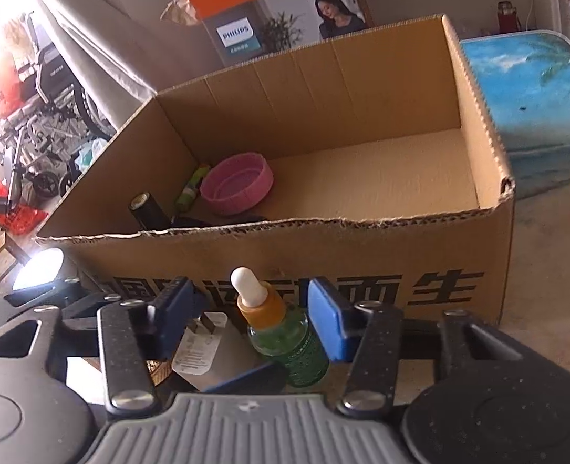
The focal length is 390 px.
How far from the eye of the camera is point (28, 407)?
0.049 meters

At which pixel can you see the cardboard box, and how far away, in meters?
[348,250], 0.177 meters

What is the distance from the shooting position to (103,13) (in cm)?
112.7

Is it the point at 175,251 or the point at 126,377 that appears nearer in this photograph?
the point at 126,377

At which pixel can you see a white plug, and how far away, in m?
(201, 345), 0.228 m

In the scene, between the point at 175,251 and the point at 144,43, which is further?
the point at 144,43

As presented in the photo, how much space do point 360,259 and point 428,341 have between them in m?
0.097

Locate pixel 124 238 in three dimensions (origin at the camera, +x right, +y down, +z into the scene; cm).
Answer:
(-9.3, 0.5, 21.7)

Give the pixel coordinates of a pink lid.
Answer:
[238, 183]

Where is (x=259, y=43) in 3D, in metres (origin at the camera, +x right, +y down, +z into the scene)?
(-0.068, -0.546, 1.060)

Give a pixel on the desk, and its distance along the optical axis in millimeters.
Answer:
(568, 261), 217 millimeters

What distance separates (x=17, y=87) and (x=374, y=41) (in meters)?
2.032

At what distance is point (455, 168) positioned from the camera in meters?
0.320

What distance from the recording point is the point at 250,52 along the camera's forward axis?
3.559 ft

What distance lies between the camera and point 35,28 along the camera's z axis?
1759 mm

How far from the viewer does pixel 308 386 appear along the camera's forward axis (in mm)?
234

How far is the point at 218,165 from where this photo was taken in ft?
1.374

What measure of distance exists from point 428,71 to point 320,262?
0.755 feet

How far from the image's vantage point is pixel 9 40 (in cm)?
182.2

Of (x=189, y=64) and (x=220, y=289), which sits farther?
(x=189, y=64)

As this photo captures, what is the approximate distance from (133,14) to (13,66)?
1026 mm
